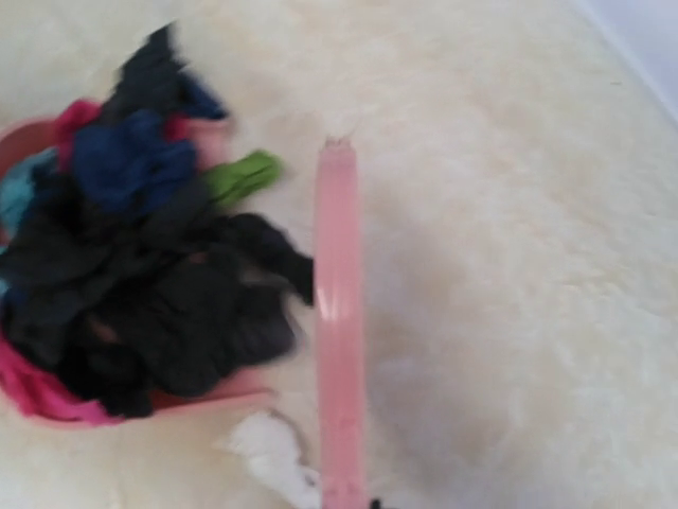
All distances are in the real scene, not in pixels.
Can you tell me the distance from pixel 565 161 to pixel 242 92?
0.831ft

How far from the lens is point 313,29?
0.336 meters

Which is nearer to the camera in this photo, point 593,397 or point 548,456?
point 548,456

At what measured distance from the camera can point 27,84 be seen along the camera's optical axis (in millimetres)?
252

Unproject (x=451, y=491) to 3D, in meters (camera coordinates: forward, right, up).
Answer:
(0.283, 0.066, -0.132)

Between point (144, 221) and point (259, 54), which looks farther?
point (259, 54)

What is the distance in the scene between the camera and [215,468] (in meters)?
0.240

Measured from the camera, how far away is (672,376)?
1.264ft

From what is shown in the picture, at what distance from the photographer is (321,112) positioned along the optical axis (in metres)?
0.319

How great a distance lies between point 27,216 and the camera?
0.191 meters

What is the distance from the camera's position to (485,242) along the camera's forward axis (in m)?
0.342

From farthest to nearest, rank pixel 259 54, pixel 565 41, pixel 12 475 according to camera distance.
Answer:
pixel 565 41 → pixel 259 54 → pixel 12 475

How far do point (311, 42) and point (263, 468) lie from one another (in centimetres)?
25.3

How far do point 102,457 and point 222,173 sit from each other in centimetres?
14.2

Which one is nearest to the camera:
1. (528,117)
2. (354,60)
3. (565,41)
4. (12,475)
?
(12,475)

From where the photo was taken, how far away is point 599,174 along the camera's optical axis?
0.413 m

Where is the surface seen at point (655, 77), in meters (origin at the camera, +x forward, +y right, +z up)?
(0.503, 0.338, 0.186)

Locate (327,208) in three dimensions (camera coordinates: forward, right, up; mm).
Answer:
(114, -1, 10)

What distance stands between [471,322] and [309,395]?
0.370 feet

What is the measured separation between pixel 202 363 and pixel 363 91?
20.2 cm

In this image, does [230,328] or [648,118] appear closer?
[230,328]

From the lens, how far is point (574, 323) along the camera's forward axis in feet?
1.165

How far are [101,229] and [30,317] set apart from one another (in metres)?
0.043
